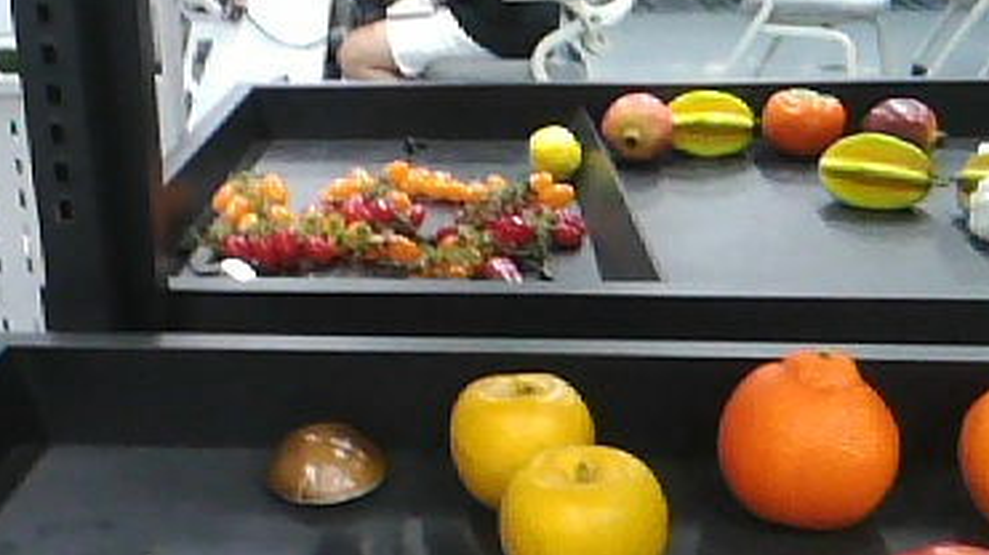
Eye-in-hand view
Approaching the lemon to sweep it apart from the orange at (809,441): come at it from the right or left, in camera terms?
Answer:
right
Looking at the front of a transparency of this image, is the lemon on the right or left of the orange at (809,441)?
Answer:
left
Reading the photo row by row from the top, which of the orange at (809,441) or the lemon would you reach first?
Answer:
the lemon
